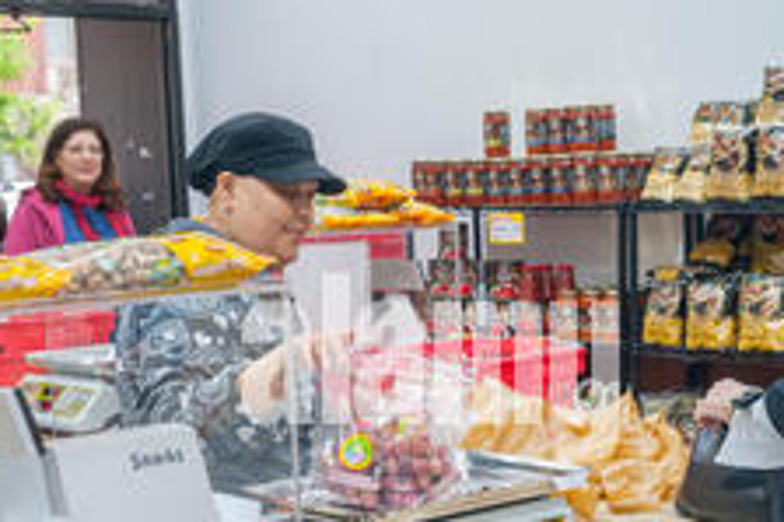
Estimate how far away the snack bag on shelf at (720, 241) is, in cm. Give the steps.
Opposite edges: (687, 264), (744, 218)
True size ≈ 24.9 cm
Apparent size = √((744 − 687)² + (264 − 218)²) = 73 px
Focal length ≈ 1410 px
Depth = focal length × true size ÷ apparent size = 1410 × 24.9 ÷ 73 = 480.9 cm
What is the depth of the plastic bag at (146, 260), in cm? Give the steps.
Opposite edges: (44, 271), (266, 259)
True size ≈ 28.4 cm
Apparent size = √((266 − 44)² + (271 − 259)²) = 222 px
Depth = focal length × true size ÷ apparent size = 1410 × 28.4 ÷ 222 = 180.4 cm
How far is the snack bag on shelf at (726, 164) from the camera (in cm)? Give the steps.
Opposite edges: (729, 129), (729, 200)
True size ≈ 22.6 cm
Apparent size = 200 − 129 = 71 px
Depth = focal length × true size ÷ apparent size = 1410 × 22.6 ÷ 71 = 448.8 cm
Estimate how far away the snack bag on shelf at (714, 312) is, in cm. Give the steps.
Opposite edges: (710, 274), (710, 351)
True size ≈ 25.0 cm
Apparent size = 351 − 274 = 77 px
Depth = focal length × true size ÷ apparent size = 1410 × 25.0 ÷ 77 = 457.8 cm
